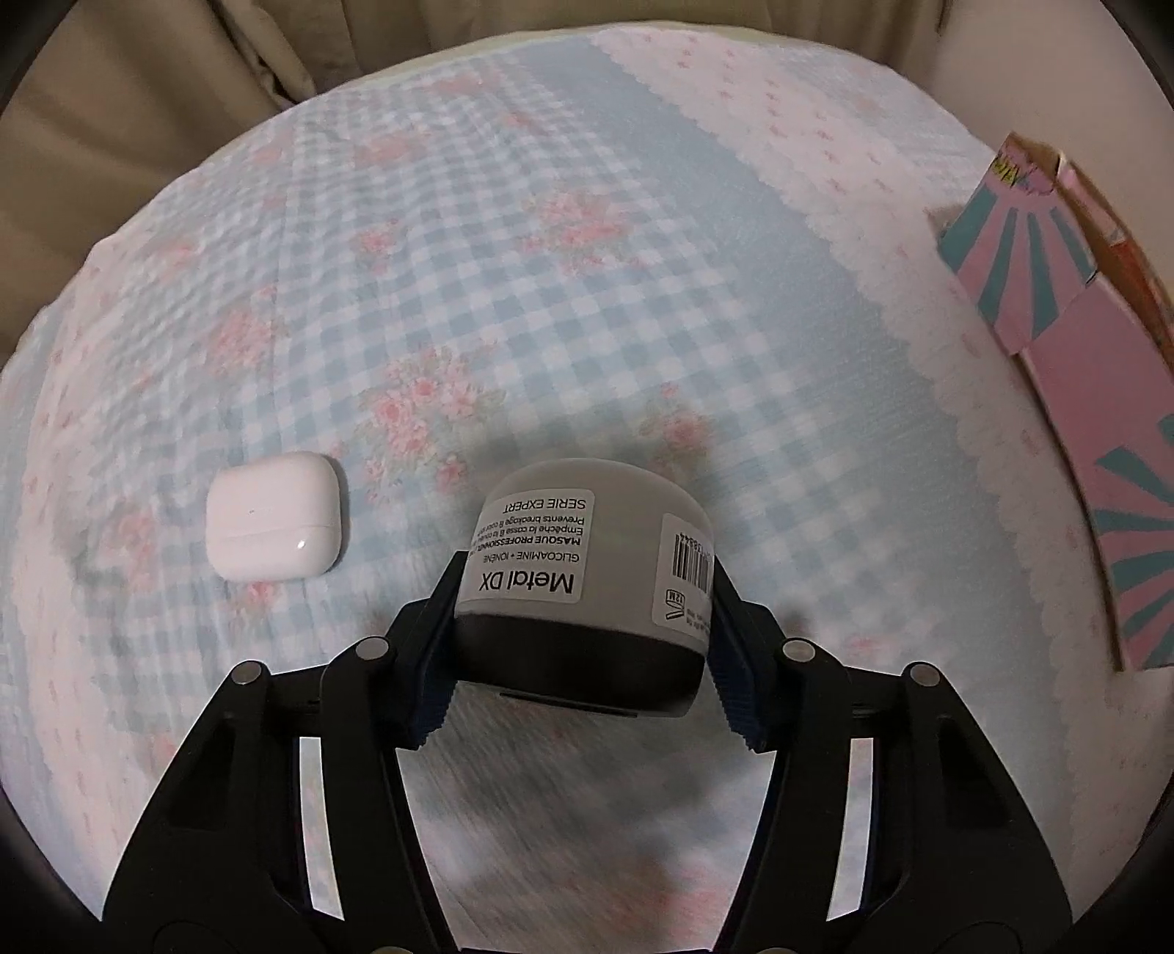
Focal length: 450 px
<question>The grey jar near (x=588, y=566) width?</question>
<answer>Approximately 5.0 cm</answer>
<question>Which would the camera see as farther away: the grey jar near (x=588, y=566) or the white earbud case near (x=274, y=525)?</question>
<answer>The white earbud case</answer>
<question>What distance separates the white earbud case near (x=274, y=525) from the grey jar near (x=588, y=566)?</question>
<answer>Approximately 11.9 cm</answer>
